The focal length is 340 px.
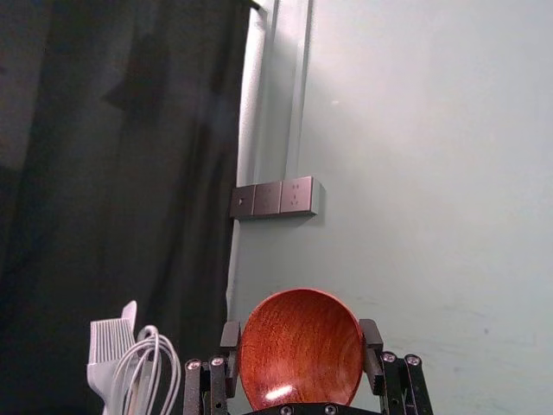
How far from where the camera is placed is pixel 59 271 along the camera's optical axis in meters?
0.74

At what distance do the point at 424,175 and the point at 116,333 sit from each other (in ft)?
2.10

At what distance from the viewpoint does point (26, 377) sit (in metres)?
0.69

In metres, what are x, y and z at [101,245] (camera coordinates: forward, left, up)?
(0.794, 0.409, -0.086)

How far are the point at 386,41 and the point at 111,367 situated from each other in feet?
2.87

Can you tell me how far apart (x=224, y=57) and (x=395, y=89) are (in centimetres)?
54.1

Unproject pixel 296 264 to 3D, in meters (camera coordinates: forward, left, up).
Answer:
(0.836, -0.051, -0.139)

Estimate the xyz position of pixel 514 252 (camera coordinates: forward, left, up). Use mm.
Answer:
(581, -411, -77)

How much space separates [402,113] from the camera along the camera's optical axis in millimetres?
764

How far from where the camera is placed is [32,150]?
2.352 ft

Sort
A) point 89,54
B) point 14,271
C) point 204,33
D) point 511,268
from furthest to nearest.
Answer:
point 204,33, point 89,54, point 14,271, point 511,268

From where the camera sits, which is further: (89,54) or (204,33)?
(204,33)

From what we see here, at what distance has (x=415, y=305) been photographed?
65.6cm

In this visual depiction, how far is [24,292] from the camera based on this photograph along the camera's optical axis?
0.70 metres

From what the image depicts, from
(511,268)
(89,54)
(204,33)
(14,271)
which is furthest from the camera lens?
(204,33)

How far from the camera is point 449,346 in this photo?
605mm

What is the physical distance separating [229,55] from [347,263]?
734mm

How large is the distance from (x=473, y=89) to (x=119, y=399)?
77.3cm

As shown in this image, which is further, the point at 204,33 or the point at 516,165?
the point at 204,33

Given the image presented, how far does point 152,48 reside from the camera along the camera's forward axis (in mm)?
905

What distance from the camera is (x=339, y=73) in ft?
2.94

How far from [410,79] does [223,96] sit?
532mm

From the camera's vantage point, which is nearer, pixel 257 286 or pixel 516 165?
pixel 516 165
